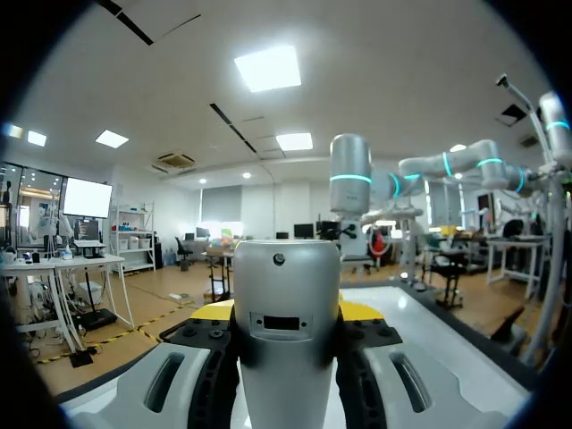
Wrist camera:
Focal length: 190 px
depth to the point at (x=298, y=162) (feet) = 13.5
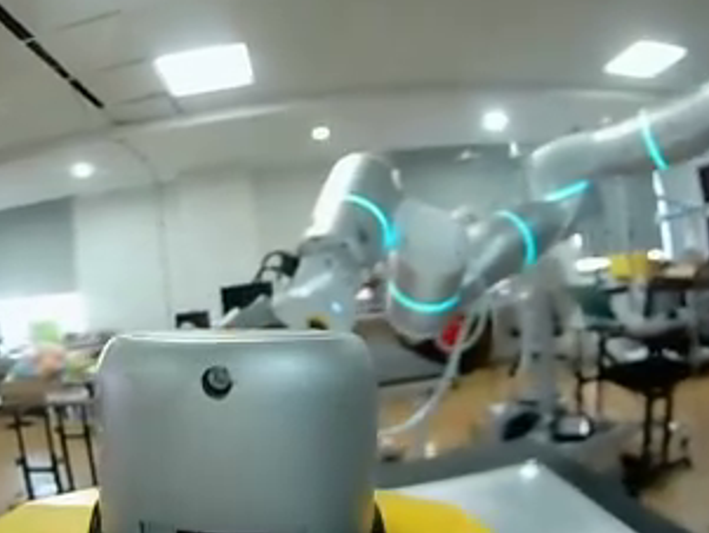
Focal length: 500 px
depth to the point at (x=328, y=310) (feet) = 1.7
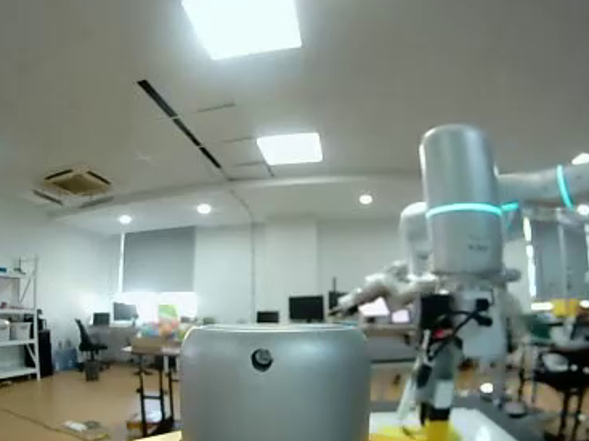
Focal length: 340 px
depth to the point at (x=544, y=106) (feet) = 7.7
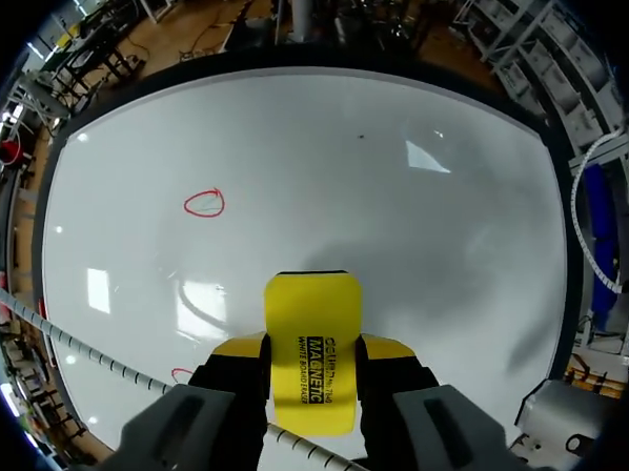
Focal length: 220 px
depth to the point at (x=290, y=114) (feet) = 0.6
